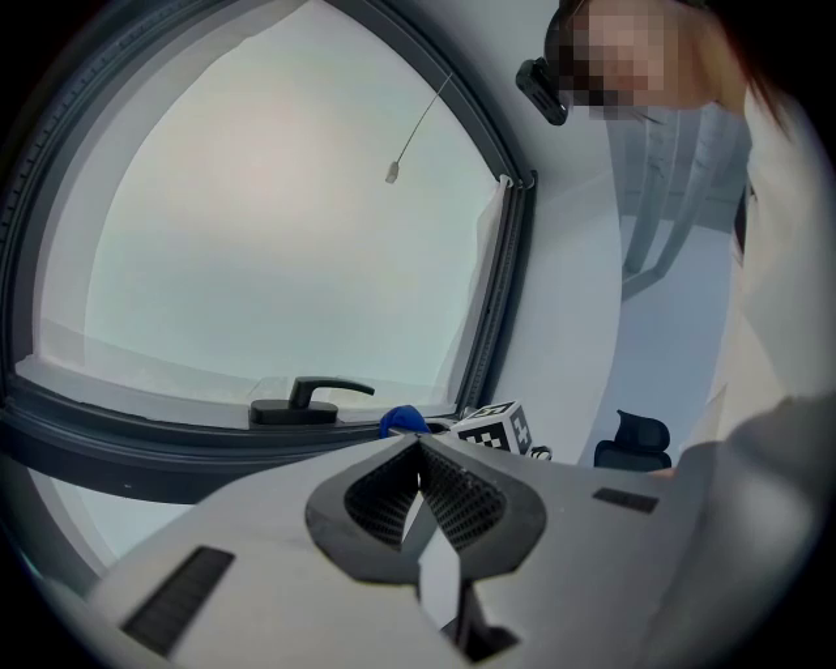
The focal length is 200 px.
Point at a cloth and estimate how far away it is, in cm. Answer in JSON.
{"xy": [400, 421], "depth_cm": 28.5}
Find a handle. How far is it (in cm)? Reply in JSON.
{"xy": [305, 397], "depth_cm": 23.1}
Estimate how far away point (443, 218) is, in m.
0.38
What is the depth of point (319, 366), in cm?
27.0
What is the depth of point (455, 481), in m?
0.07
